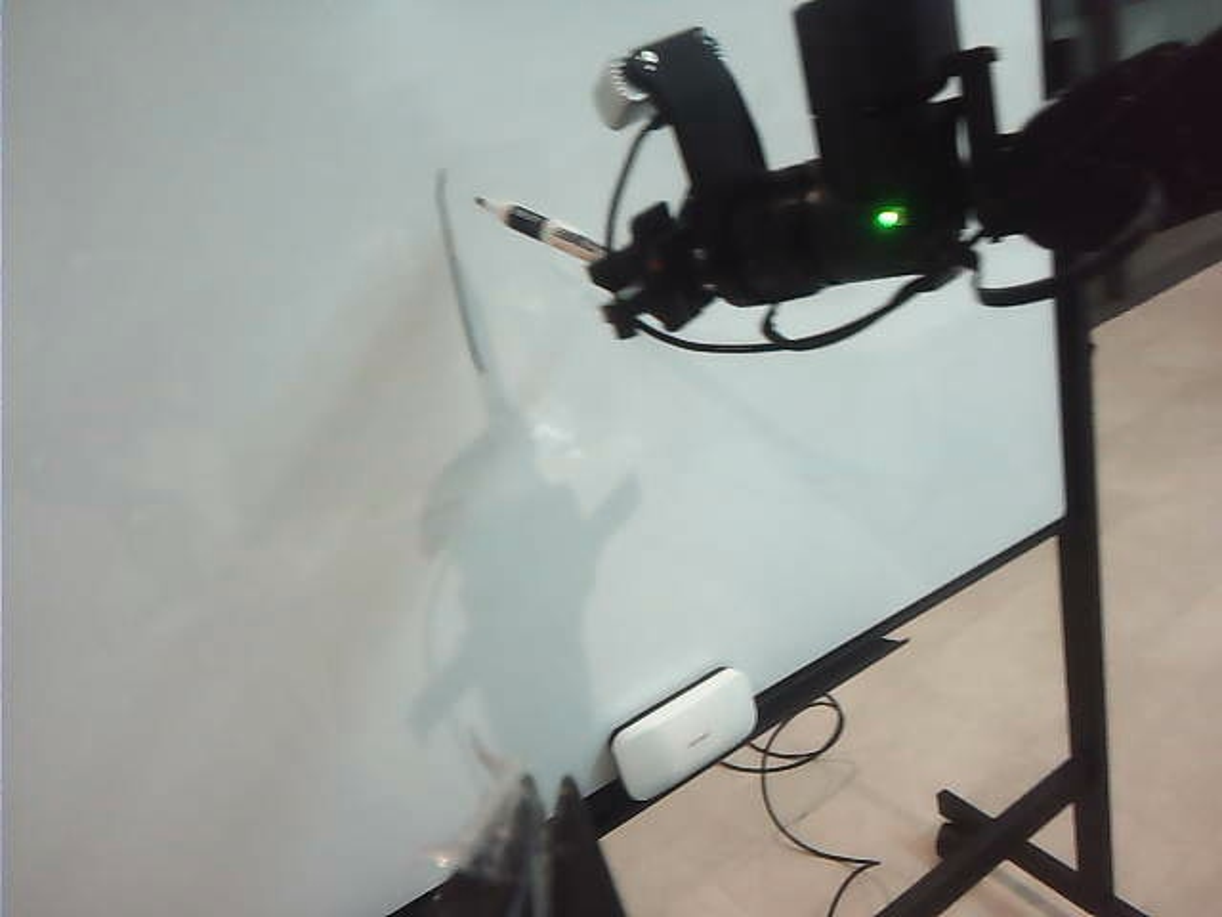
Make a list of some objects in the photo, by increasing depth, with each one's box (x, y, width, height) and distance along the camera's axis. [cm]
whiteboard: [4, 0, 1058, 917]; 55.2 cm
white whiteboard eraser: [611, 669, 145, 131]; 70.5 cm

